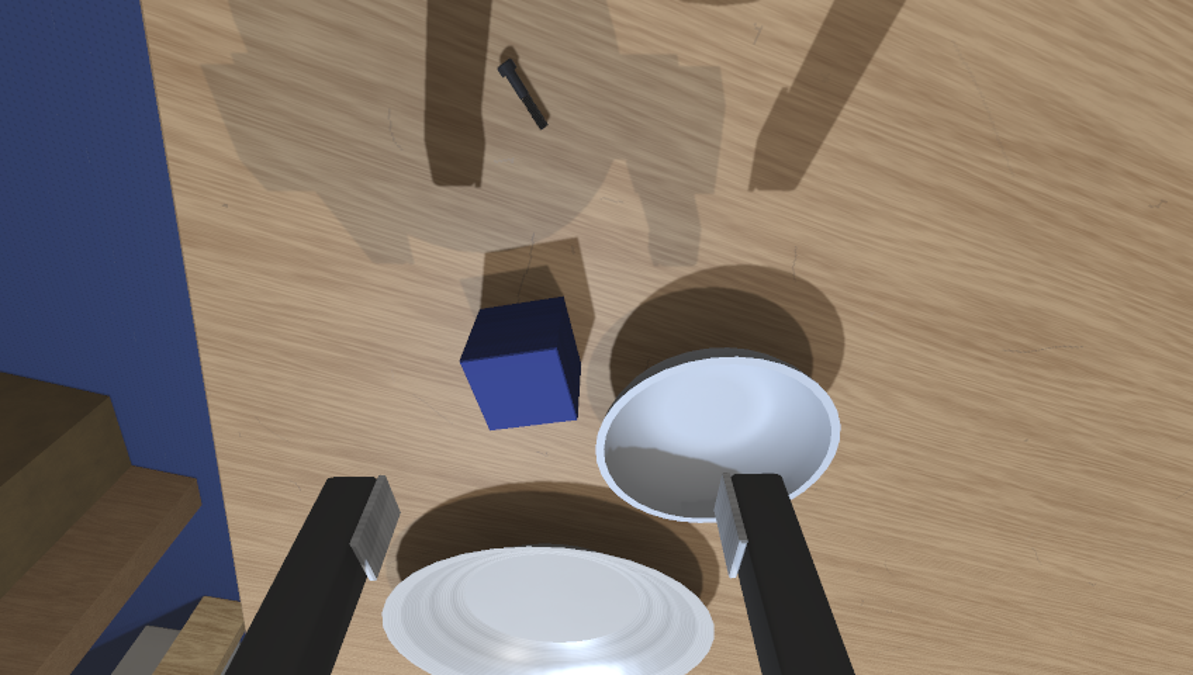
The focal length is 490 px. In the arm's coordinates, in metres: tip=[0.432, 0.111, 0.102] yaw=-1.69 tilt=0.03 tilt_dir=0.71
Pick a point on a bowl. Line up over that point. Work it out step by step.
Bowl: pixel (713, 431)
Spot straight below the gripper: (573, 320)
Gap right in the image ≈ 0.056 m
Gap up in the image ≈ -0.052 m
Image right, in the arm's axes = (cos(yaw), sin(yaw)) = (cos(-1.69), sin(-1.69)) = (-0.119, -0.993)
Image up, in the arm's axes = (-sin(yaw), cos(yaw)) = (0.993, -0.119)
Move = gap right × image right + gap up × image up = 0.056 × (-0.119, -0.993) + (-0.052) × (0.993, -0.119) = (-0.058, -0.049) m
Goal = tip + move = (0.432, 0.111) + (-0.058, -0.049) = (0.374, 0.062) m
Length of the move = √((-0.058)² + (-0.049)²) = 0.076 m
Lined up before the move (within 0.02 m)? 0.076 ≥ 0.02, so no
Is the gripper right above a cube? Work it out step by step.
Cube: pixel (524, 364)
Spot straight below the gripper: (573, 320)
Gap right in the image ≈ -0.014 m
Gap up in the image ≈ 0.004 m
Image right, in the arm's axes = (cos(yaw), sin(yaw)) = (cos(-1.69), sin(-1.69)) = (-0.119, -0.993)
Image up, in the arm's axes = (-sin(yaw), cos(yaw)) = (0.993, -0.119)
Move = gap right × image right + gap up × image up = -0.014 × (-0.119, -0.993) + 0.004 × (0.993, -0.119) = (0.006, 0.013) m
Goal = tip + move = (0.432, 0.111) + (0.006, 0.013) = (0.438, 0.124) m
Length of the move = √(0.006² + 0.013²) = 0.014 m
Lined up (within 0.02 m)? 0.014 < 0.02, so yes
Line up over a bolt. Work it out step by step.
Bolt: pixel (521, 92)
Spot straight below the gripper: (573, 320)
Gap right in the image ≈ -0.011 m
Gap up in the image ≈ 0.075 m
Image right, in the arm's axes = (cos(yaw), sin(yaw)) = (cos(-1.69), sin(-1.69)) = (-0.119, -0.993)
Image up, in the arm's axes = (-sin(yaw), cos(yaw)) = (0.993, -0.119)
Move = gap right × image right + gap up × image up = -0.011 × (-0.119, -0.993) + 0.075 × (0.993, -0.119) = (0.076, 0.002) m
Goal = tip + move = (0.432, 0.111) + (0.076, 0.002) = (0.508, 0.113) m
Length of the move = √(0.076² + 0.002²) = 0.076 m
Lined up before the move (within 0.02 m)? 0.076 ≥ 0.02, so no
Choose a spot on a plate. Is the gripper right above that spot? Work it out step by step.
Plate: pixel (546, 615)
Spot straight below the gripper: (573, 320)
Gap right in the image ≈ -0.024 m
Gap up in the image ≈ -0.208 m
Image right, in the arm's axes = (cos(yaw), sin(yaw)) = (cos(-1.69), sin(-1.69)) = (-0.119, -0.993)
Image up, in the arm's axes = (-sin(yaw), cos(yaw)) = (0.993, -0.119)
Move = gap right × image right + gap up × image up = -0.024 × (-0.119, -0.993) + (-0.208) × (0.993, -0.119) = (-0.204, 0.049) m
Goal = tip + move = (0.432, 0.111) + (-0.204, 0.049) = (0.228, 0.160) m
Length of the move = √((-0.204)² + 0.049²) = 0.210 m
Lined up (within 0.02 m)? 0.210 ≥ 0.02, so no
